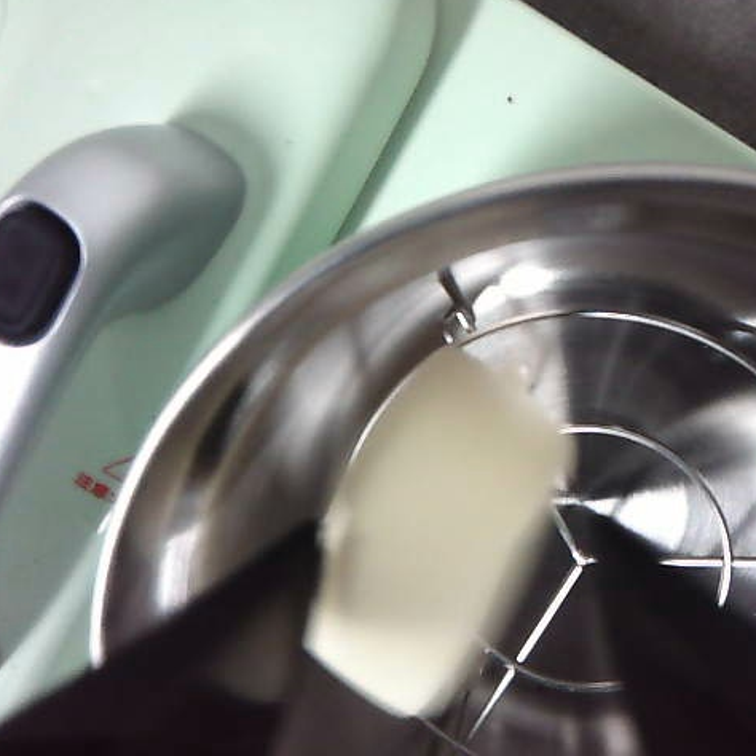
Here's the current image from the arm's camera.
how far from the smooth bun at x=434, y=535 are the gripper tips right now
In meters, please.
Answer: 0.012 meters
